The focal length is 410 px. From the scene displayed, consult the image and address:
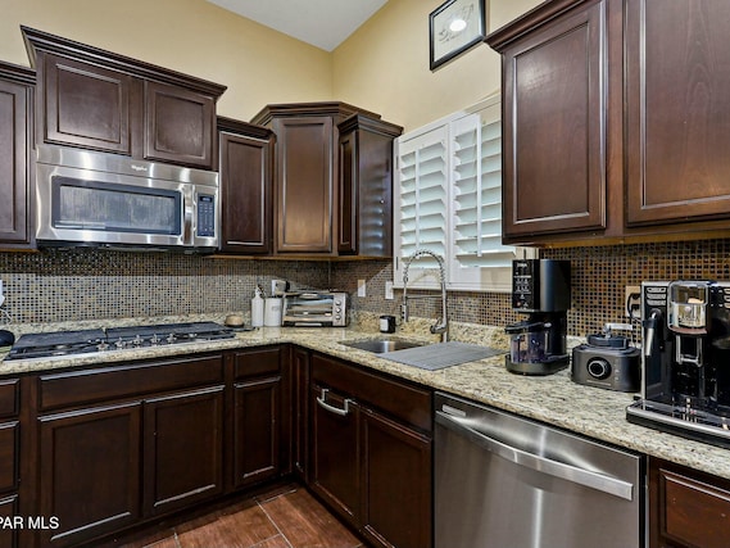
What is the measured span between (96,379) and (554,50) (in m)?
2.25

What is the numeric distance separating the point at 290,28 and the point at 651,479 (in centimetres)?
337

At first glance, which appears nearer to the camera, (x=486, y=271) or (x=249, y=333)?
(x=486, y=271)

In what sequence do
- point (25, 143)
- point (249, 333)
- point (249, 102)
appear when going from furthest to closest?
1. point (249, 102)
2. point (249, 333)
3. point (25, 143)

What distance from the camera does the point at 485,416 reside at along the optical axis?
1.25 meters

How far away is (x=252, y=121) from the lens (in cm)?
290

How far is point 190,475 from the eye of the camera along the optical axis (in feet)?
6.73

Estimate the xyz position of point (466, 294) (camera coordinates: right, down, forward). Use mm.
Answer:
(552, 111, 2180)

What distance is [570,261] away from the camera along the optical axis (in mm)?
1702

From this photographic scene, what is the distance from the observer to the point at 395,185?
260 cm

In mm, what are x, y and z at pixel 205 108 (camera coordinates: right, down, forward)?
(-908, -948, 2358)

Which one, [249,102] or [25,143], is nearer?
[25,143]

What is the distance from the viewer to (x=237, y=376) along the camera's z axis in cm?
217

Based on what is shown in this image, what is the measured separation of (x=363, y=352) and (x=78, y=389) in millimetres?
1225

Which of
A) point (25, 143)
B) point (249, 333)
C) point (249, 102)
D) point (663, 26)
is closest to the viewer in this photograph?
point (663, 26)

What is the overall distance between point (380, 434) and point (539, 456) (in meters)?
0.74

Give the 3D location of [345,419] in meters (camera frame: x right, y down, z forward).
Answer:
(-0.09, 0.68, 1.90)

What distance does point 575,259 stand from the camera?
1.70 meters

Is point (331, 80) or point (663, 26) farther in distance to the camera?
point (331, 80)

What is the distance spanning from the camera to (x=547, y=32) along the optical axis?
4.69 ft

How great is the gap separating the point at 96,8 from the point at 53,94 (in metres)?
0.87

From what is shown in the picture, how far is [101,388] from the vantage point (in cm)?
182

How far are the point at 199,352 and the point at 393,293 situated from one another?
3.97ft
